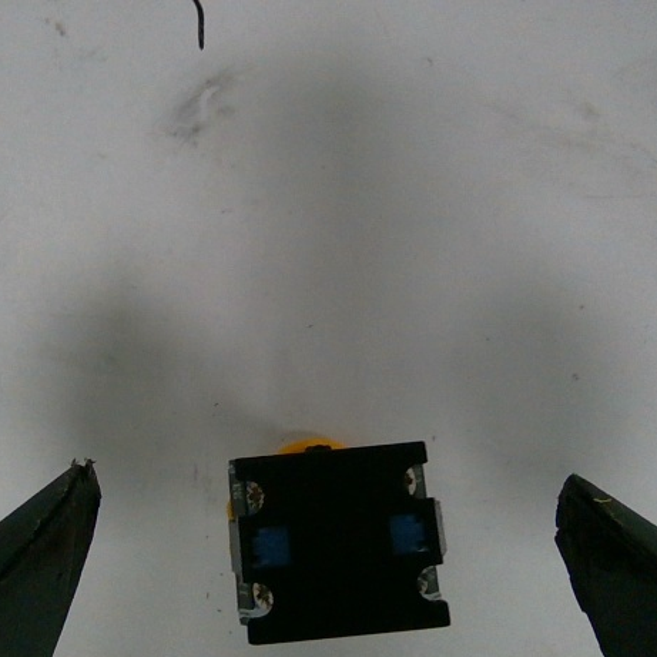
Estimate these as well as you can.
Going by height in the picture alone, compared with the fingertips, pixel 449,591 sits lower.
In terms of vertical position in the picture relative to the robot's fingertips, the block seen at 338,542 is further down.
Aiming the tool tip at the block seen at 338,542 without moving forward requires 2 millimeters to the right and 4 millimeters down.
